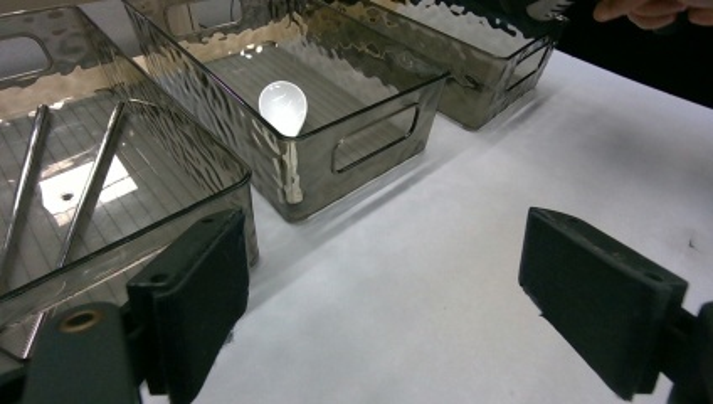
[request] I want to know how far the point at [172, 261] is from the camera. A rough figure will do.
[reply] approximately 0.07 metres
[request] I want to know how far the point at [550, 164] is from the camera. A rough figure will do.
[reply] approximately 0.34 metres
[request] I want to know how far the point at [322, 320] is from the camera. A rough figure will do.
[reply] approximately 0.21 metres
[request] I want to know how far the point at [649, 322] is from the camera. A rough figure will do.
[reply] approximately 0.06 metres
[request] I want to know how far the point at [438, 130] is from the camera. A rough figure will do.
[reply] approximately 0.36 metres
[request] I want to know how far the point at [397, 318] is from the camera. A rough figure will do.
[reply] approximately 0.22 metres
